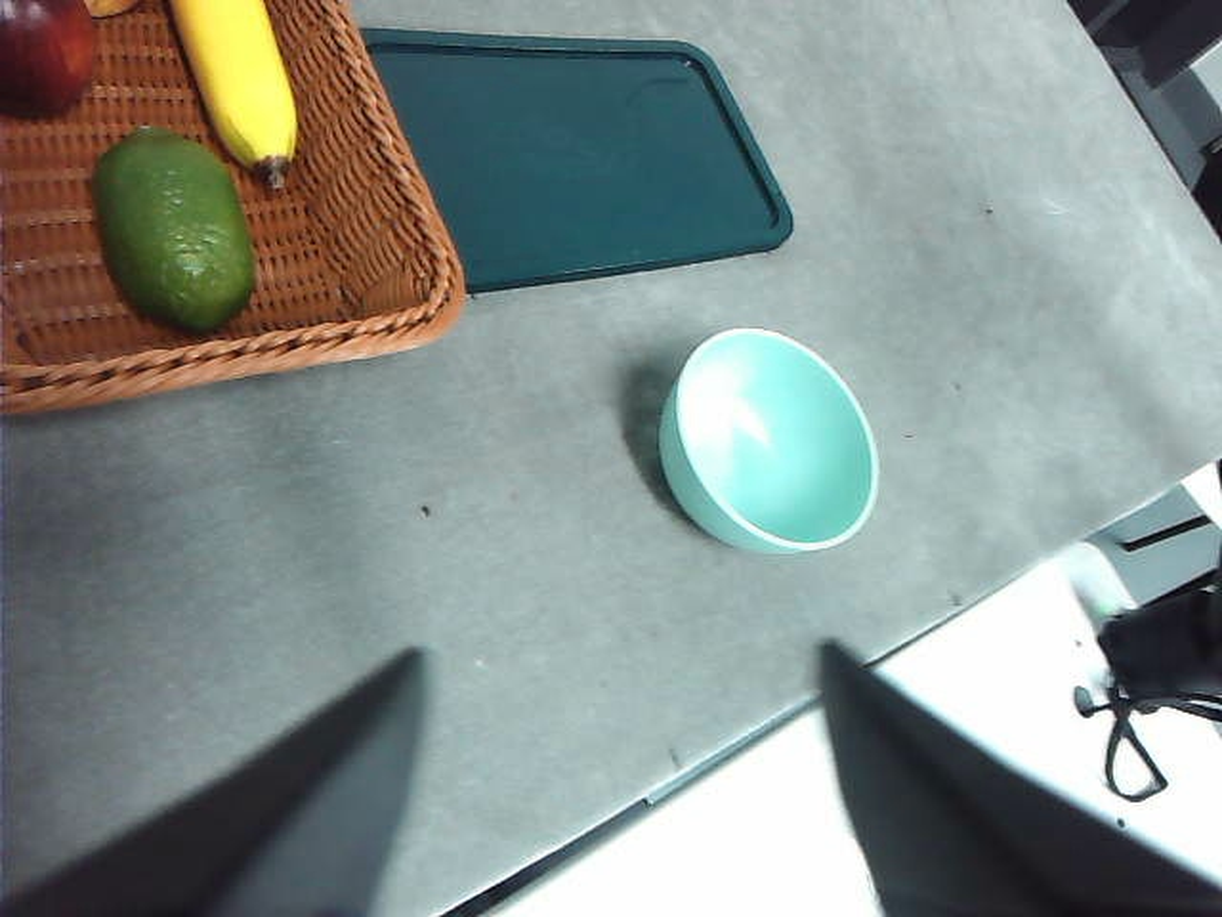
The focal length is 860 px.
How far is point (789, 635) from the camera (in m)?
0.46
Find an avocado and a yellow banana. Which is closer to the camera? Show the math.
Avocado: pixel (176, 237), depth ≈ 32.1 cm
Yellow banana: pixel (226, 37), depth ≈ 37.9 cm
Depths: 32.1 < 37.9
Closer: avocado
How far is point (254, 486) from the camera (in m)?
0.36
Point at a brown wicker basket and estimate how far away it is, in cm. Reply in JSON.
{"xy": [358, 262], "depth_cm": 39.6}
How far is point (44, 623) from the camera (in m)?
0.31
